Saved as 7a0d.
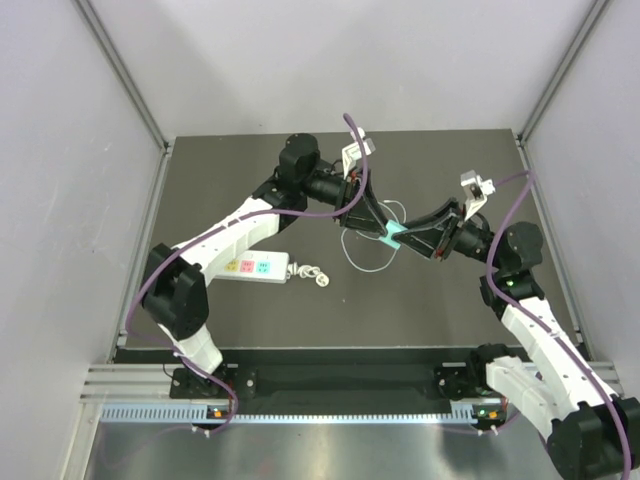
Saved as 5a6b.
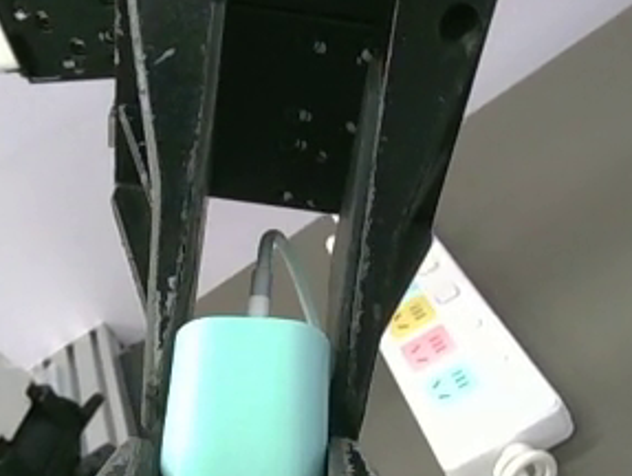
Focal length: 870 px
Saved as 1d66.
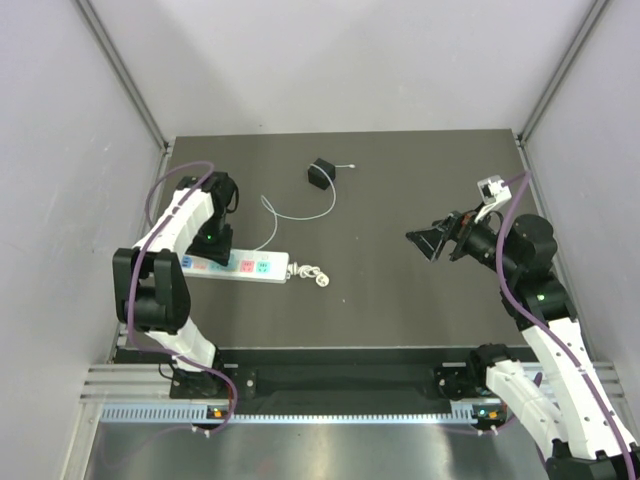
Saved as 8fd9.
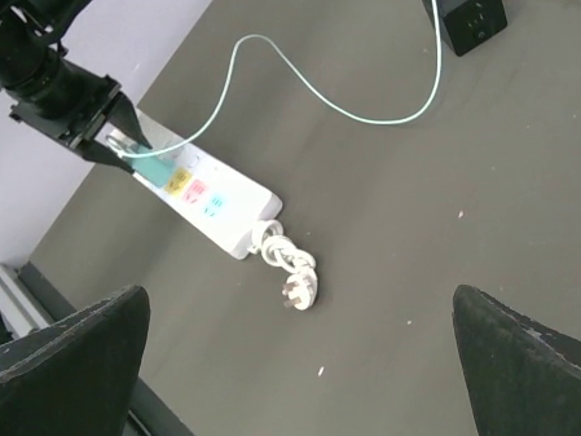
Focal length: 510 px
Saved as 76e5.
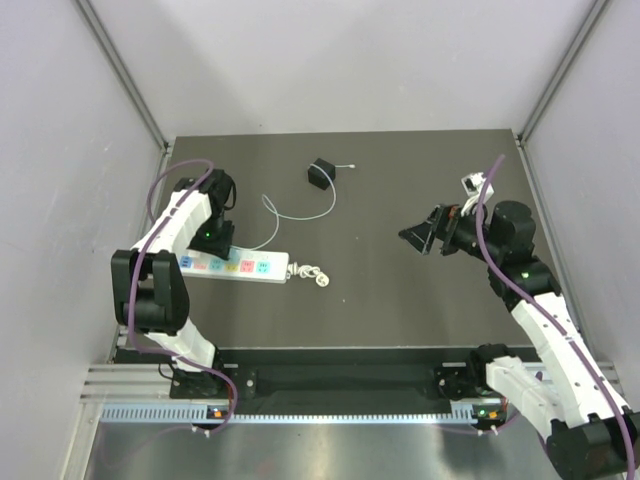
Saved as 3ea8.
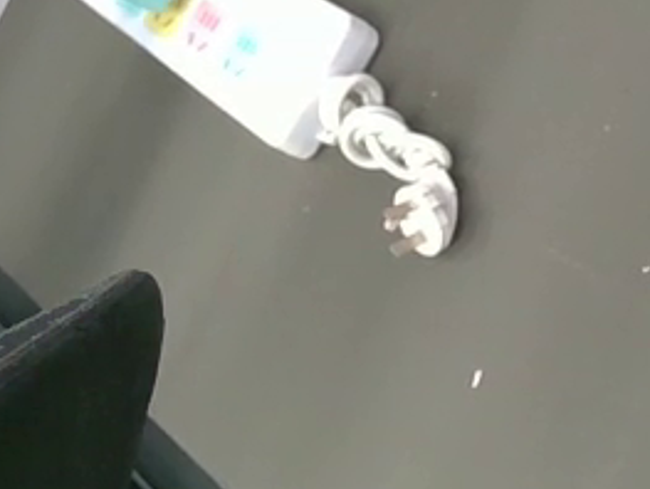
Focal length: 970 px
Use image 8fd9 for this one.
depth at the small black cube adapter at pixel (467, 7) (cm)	48.4
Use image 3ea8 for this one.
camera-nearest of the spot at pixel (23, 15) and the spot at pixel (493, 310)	spot at pixel (493, 310)
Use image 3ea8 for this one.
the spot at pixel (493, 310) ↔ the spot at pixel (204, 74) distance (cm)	22.7
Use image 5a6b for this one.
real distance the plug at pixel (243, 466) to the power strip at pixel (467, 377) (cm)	43.4
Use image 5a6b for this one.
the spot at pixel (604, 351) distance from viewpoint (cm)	54.7
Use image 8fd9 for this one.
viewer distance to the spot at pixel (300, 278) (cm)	47.3
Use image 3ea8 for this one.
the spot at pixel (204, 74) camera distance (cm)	55.3
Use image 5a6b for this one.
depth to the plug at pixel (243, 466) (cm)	12.5
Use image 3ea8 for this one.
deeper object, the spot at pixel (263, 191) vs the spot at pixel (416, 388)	spot at pixel (263, 191)
